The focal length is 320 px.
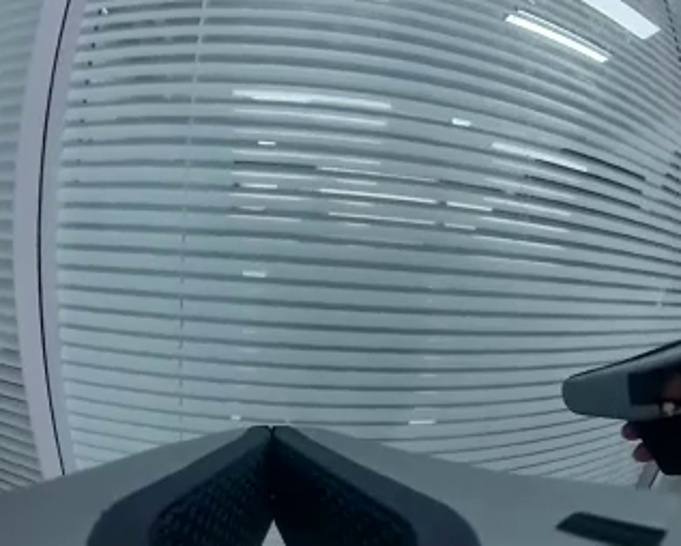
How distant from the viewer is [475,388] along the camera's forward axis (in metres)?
0.364

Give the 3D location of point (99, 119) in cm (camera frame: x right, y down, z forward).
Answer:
(-22.8, -15.2, 24.2)

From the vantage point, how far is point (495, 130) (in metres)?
0.328

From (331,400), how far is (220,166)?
259 mm

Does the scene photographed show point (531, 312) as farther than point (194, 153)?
Yes

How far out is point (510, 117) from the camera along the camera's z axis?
33.2cm

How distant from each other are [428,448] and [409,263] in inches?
8.69

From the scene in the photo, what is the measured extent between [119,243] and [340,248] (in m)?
0.214

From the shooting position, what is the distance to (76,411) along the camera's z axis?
10.60 inches

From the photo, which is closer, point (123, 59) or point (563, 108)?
point (123, 59)

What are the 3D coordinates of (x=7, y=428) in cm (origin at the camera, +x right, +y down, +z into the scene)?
(-40.1, 20.2, 25.0)

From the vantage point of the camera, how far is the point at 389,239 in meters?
0.318

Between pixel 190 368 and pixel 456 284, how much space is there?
0.286 metres

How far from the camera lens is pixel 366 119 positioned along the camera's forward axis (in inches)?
11.76

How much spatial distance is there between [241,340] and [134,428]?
6.46 inches

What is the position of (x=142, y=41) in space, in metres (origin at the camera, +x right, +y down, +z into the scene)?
(-0.187, -0.234, 0.242)

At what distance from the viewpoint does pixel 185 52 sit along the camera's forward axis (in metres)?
0.252

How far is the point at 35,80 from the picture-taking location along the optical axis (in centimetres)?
21.0

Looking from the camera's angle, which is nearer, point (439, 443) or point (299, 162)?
point (299, 162)

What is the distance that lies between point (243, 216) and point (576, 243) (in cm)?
39.4

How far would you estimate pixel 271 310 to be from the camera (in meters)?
0.302
